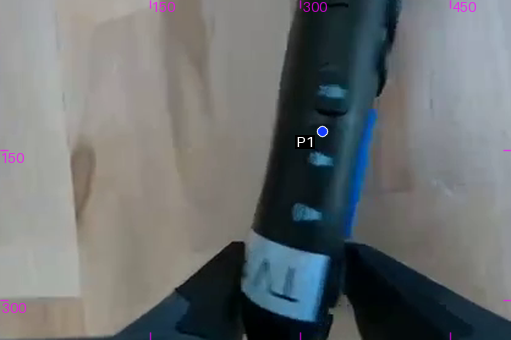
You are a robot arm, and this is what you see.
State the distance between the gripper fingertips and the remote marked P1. ~43 millimetres
